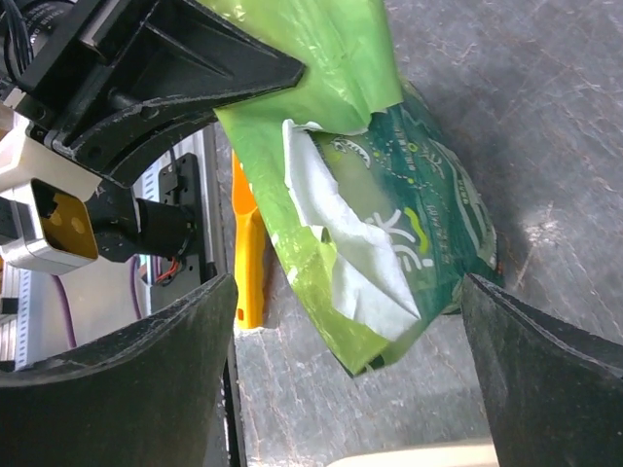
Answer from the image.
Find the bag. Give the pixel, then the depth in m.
(x=371, y=184), 0.196 m
